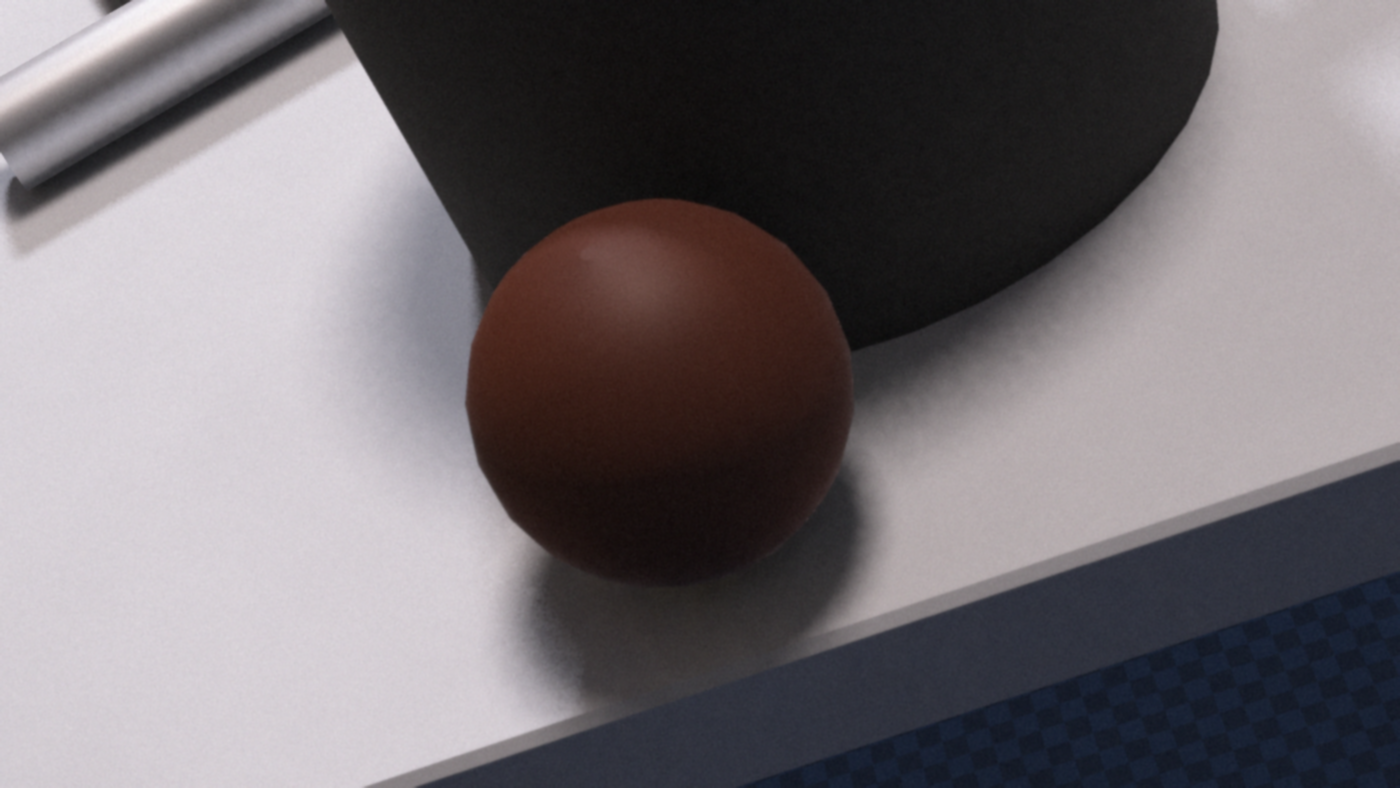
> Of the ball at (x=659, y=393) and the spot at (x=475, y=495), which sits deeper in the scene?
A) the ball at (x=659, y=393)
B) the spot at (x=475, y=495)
B
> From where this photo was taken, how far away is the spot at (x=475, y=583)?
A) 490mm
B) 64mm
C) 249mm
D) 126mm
A
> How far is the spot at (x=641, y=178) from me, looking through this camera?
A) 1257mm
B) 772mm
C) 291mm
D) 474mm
D
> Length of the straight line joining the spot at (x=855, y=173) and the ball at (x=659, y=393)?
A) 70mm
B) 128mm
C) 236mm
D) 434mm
A
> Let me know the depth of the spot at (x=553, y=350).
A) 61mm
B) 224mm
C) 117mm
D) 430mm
D
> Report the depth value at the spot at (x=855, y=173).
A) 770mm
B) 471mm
B
